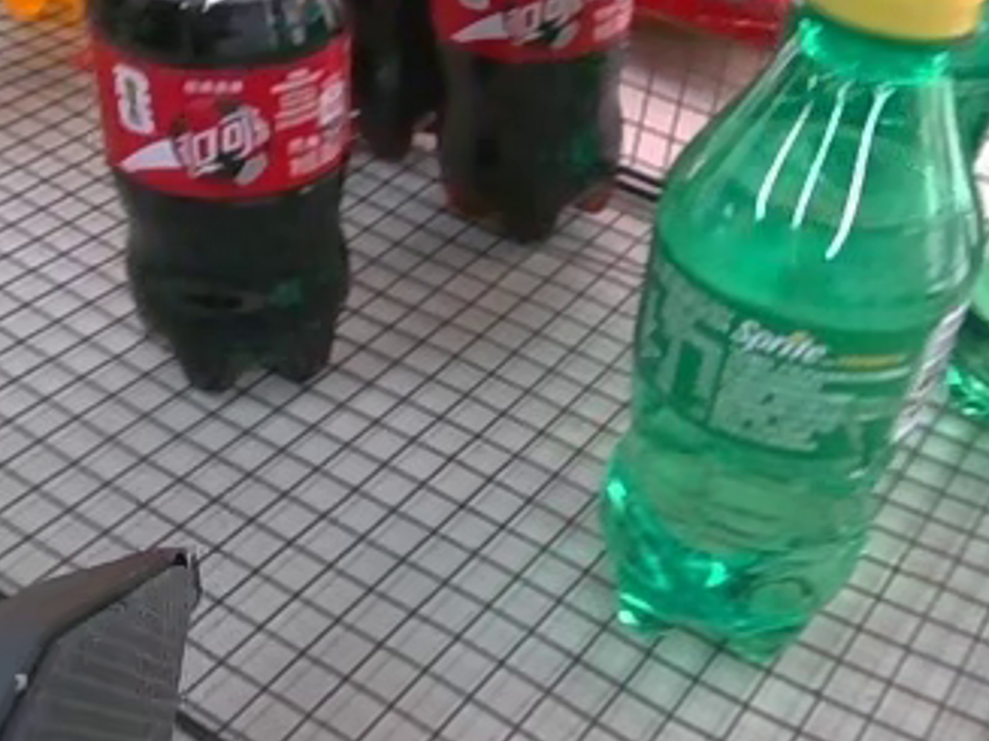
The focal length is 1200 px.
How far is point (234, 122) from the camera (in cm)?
28.2
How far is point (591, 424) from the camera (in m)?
0.347
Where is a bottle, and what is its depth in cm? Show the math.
Position in the image: (815, 249)
Edge pixels: (656, 232), (965, 305)
Apparent size = sqrt((965 - 656)^2 + (305 - 232)^2) = 318 px
Real size ≈ 5.9 cm
Depth = focal length * real size / apparent size = 1200 * 5.9 / 318 = 22.3 cm
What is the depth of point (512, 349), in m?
0.368
